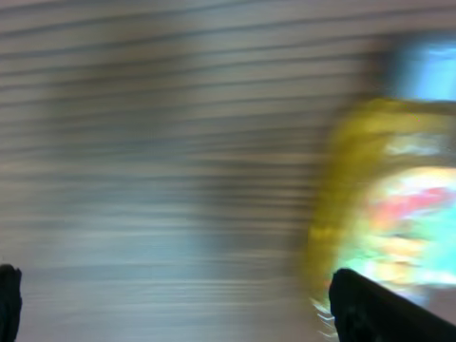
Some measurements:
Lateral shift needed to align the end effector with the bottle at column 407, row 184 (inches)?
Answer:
Right 4.7in
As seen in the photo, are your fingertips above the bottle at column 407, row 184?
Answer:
No
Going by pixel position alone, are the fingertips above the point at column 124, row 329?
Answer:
Yes
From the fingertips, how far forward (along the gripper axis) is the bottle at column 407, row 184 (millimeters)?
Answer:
75mm
